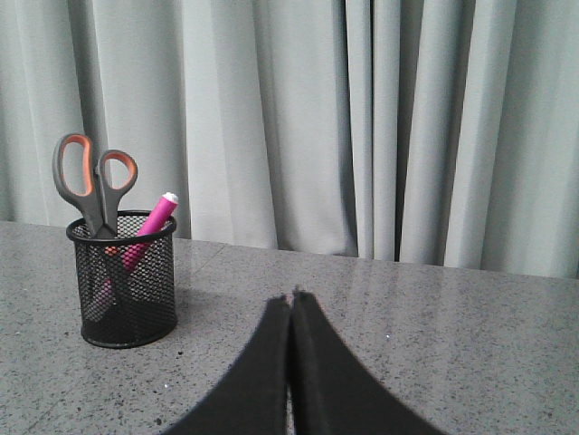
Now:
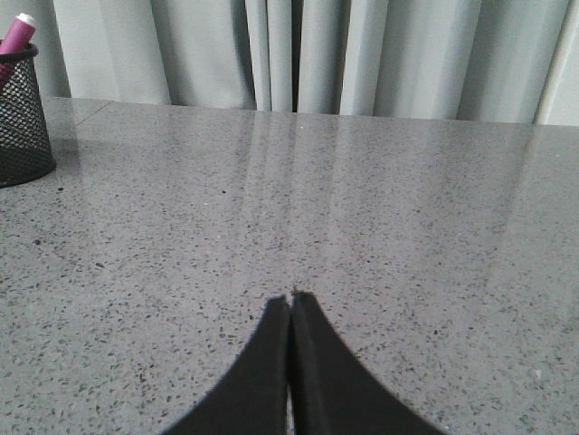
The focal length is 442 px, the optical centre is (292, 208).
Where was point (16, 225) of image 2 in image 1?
[141, 396]
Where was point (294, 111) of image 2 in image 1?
[396, 259]
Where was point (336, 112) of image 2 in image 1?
[441, 263]
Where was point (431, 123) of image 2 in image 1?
[549, 284]
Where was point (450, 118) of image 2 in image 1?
[570, 276]
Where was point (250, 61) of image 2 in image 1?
[354, 211]
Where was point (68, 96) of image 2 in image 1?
[189, 238]
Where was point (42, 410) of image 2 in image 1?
out of view
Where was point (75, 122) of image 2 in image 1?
[194, 269]
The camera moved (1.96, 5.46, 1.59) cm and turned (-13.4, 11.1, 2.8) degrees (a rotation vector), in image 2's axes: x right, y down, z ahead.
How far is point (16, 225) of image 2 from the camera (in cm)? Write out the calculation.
Match in image 1: (141, 396)
Lens distortion: small
Corrected for the turn = (141, 396) rotated by (13.4, -11.1, -2.8) degrees = (60, 303)
Parallax in y = 303 - 225 = 78 px
Pixels from centre = 303 - 208 = 95 px
Depth = (focal length × move down - pixels from centre × move ahead) / parallax = (442 × 5.46 - 95 × 1.59) / 78 = (2413.32 - 151.05) / 78 = 2262.27 / 78 = 29.0 cm
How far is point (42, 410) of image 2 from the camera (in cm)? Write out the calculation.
Match in image 1: out of view, so can't triangulate
Depth ≈ 17.7 cm
